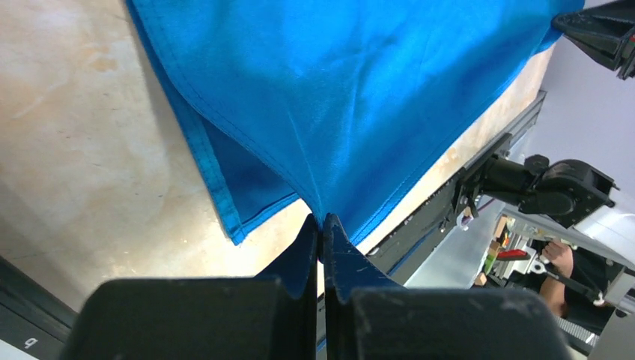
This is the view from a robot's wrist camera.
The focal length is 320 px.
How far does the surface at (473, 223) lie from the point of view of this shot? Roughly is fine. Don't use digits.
sixty-two centimetres
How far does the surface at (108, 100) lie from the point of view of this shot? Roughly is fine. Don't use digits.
eleven centimetres
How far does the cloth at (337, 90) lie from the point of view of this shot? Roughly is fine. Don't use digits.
nineteen centimetres
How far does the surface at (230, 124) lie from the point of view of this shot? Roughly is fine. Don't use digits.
fourteen centimetres
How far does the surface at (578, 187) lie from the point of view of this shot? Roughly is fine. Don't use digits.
forty-one centimetres
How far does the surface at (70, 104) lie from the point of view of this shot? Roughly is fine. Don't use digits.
ten centimetres
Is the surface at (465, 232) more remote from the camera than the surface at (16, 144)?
yep
